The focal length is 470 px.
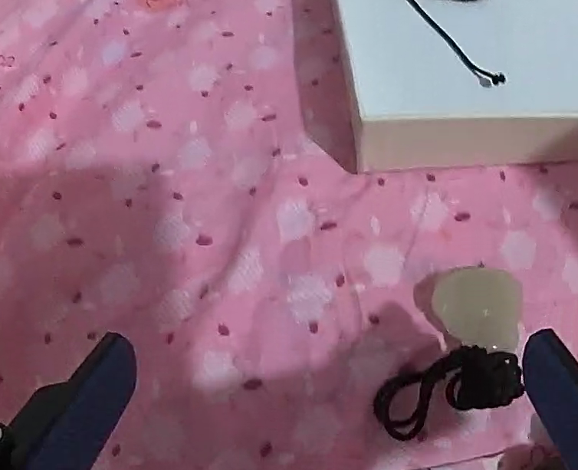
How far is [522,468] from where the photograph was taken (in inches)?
5.12

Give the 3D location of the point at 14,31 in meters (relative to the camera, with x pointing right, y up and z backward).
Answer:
(-0.183, 0.129, -0.252)

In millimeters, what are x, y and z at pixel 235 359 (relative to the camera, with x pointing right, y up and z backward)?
(-18, -43, -158)

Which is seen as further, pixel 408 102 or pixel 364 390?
pixel 408 102

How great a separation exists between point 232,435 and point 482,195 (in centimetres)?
13.2

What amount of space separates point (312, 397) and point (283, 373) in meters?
0.01

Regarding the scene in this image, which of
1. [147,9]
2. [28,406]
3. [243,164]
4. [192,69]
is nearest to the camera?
[28,406]

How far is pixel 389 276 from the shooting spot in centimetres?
16.8

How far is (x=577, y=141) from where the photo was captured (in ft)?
0.55

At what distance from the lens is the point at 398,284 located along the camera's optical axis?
0.17 m

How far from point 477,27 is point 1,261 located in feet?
0.86

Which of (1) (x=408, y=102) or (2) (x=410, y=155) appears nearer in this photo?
(2) (x=410, y=155)

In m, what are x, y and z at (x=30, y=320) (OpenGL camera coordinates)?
(-0.103, -0.035, -0.166)

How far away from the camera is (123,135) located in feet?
0.67

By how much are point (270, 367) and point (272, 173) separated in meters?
0.08

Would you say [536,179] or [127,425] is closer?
[127,425]

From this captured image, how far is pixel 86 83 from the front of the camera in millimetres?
224

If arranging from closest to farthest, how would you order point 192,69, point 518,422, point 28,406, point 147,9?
point 28,406 < point 518,422 < point 192,69 < point 147,9

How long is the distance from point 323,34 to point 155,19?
0.10 metres

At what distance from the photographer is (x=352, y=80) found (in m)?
0.17

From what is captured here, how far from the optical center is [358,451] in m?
0.14

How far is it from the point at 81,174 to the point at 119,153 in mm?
20

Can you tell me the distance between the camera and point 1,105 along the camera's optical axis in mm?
217
